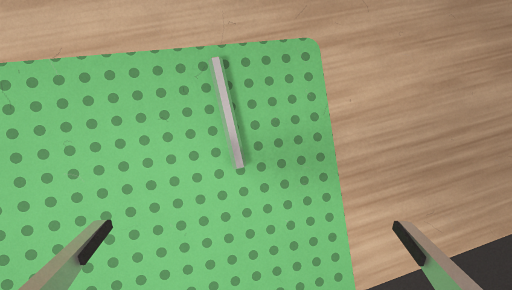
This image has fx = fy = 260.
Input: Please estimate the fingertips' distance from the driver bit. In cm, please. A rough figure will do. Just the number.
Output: 9
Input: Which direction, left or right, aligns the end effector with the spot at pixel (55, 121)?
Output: left
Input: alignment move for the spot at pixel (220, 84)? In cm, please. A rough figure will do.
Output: 2 left, then 4 up
